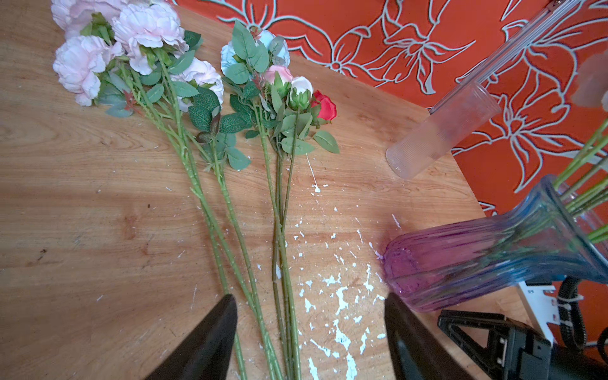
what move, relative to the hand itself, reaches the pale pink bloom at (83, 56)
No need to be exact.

left 23 centimeters / up 10 centimeters / forward 20 centimeters

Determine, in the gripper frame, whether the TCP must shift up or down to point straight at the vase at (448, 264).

down

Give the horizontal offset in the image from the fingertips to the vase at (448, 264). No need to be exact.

right 17 centimeters

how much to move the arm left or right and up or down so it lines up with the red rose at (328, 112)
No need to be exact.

right 4 centimeters / up 2 centimeters

